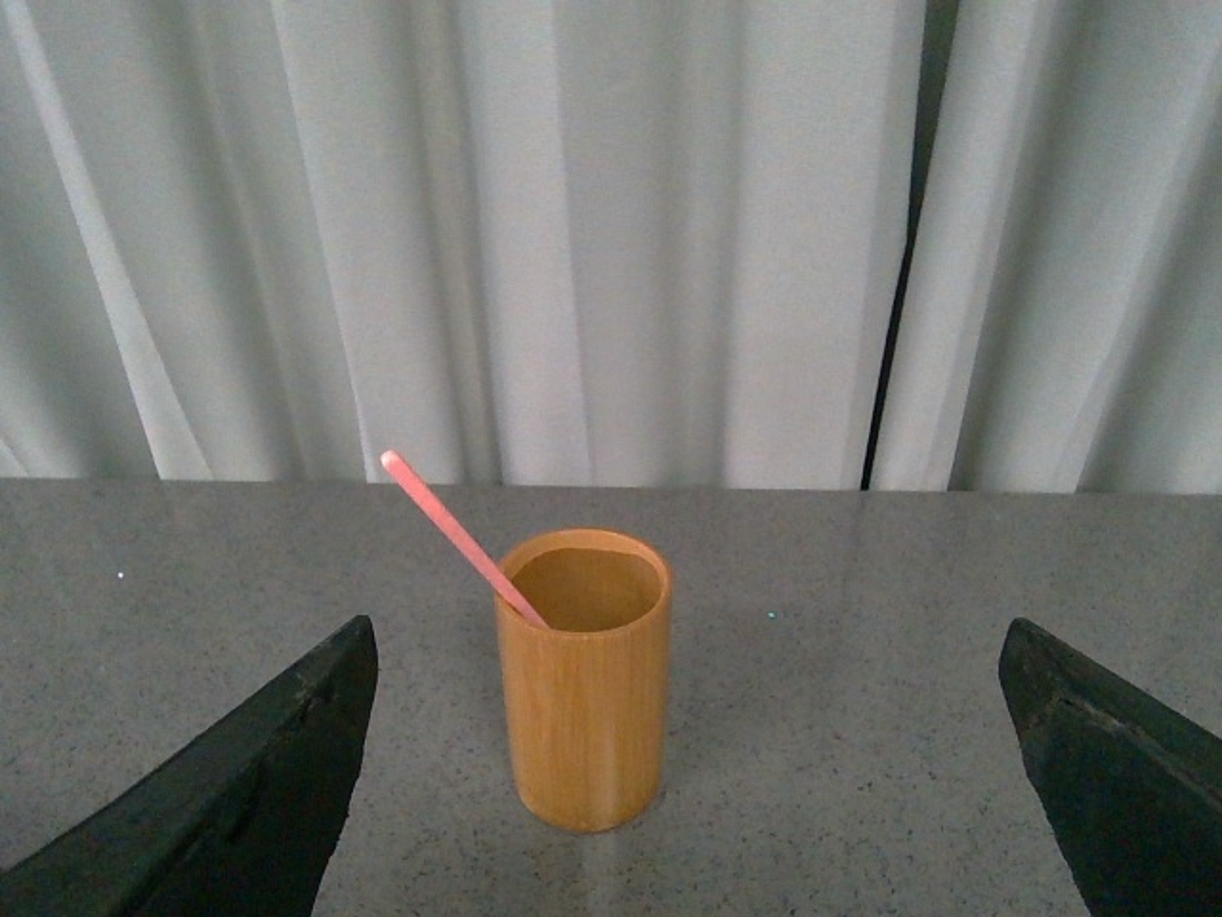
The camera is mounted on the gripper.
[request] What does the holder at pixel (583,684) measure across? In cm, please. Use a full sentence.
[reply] A grasp on the holder at pixel (583,684) requires a jaw opening of about 7.4 centimetres.
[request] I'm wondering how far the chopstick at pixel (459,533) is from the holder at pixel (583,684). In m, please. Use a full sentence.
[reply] The actual distance between the holder at pixel (583,684) and the chopstick at pixel (459,533) is close to 0.084 metres.
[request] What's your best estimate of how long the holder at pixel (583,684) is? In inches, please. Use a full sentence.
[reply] From one end to the other, the holder at pixel (583,684) is roughly 5.8 inches.
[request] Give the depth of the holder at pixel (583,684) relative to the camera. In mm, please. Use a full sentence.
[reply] The distance between the lens and the holder at pixel (583,684) is 321 millimetres.
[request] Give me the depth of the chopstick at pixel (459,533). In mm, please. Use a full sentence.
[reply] The range from the camera to the chopstick at pixel (459,533) is 301 millimetres.
